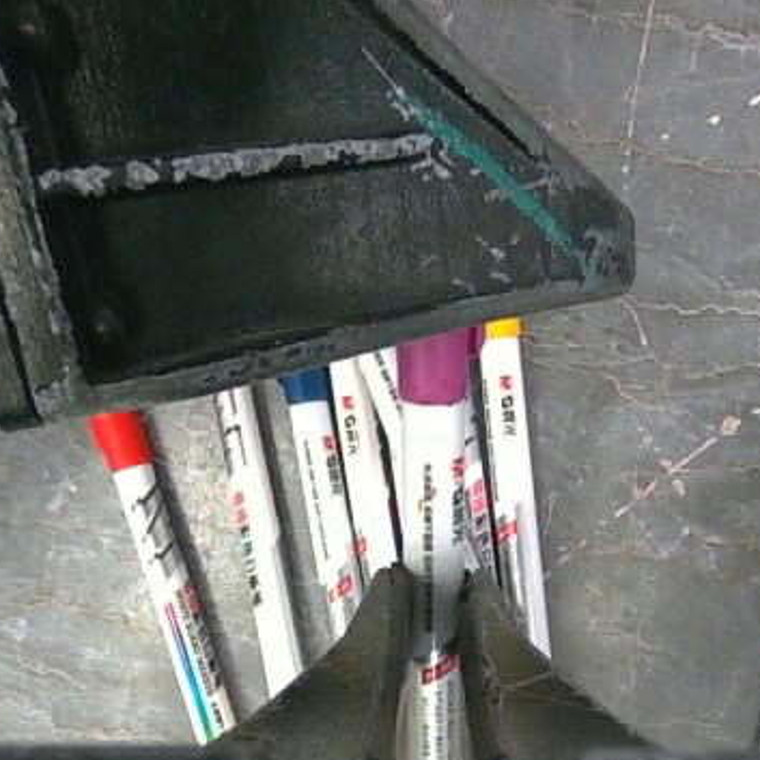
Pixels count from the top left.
In this picture, how far from the camera is the purple pen at 435,364, in centimetres? Answer: approx. 12.9 centimetres
How much approach distance remains between the fingertips and the blue pen at 306,390, in centimetres? Answer: approx. 7.2 centimetres
I need to line up with the blue pen at 306,390. How far sideways, in centimetres? Answer: left by 3.3 centimetres
